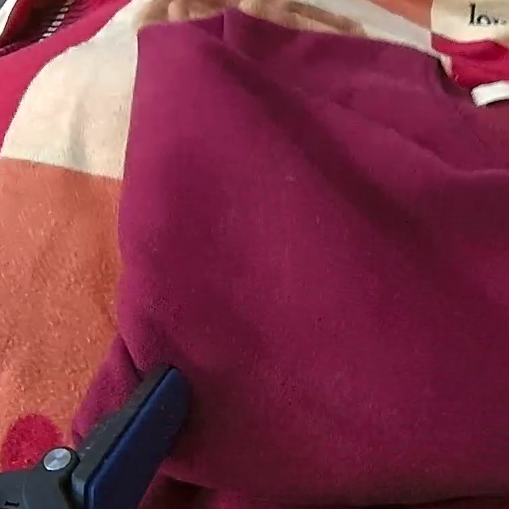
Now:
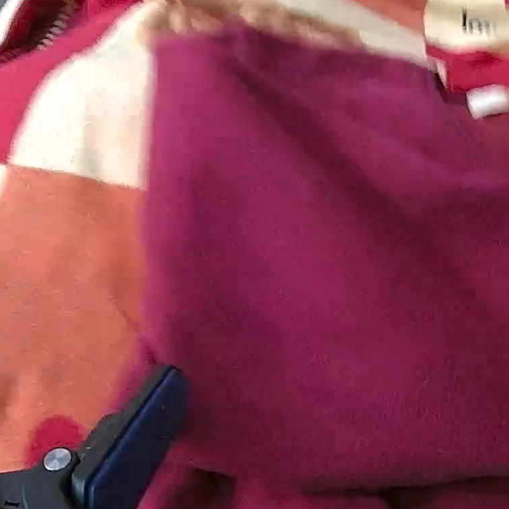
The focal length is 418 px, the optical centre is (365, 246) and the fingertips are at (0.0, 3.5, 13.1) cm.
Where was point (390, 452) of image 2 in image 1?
[383, 463]
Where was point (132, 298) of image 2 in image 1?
[112, 294]
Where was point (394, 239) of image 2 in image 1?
[389, 235]
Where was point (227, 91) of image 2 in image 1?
[217, 81]
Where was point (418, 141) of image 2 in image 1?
[417, 133]
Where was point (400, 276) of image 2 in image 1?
[396, 275]
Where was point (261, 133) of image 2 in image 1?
[251, 124]
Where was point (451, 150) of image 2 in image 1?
[453, 143]
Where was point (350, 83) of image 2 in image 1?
[348, 73]
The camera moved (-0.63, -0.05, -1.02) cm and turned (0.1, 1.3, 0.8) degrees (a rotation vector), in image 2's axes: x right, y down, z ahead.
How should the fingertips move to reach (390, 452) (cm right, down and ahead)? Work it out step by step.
In image 1: (383, 463)
Lens distortion: too large to triangulate
Depth: about 11.2 cm
Right of the camera: about 0.7 cm
Down from the camera: about 6.0 cm
Offset = (right, down, depth) - fingertips = (0.7, 6.0, 11.2) - (0.0, 3.5, 13.1) = (0.7, 2.5, -1.9) cm
Is that point where the fingertips would close? no
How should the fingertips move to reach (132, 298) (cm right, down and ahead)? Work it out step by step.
In image 1: (112, 294)
Lens distortion: too large to triangulate
Depth: about 14.4 cm
Right of the camera: about -9.1 cm
Down from the camera: about 2.0 cm
Offset = (right, down, depth) - fingertips = (-9.1, 2.0, 14.4) - (0.0, 3.5, 13.1) = (-9.1, -1.5, 1.3) cm
Is that point where the fingertips would close? no
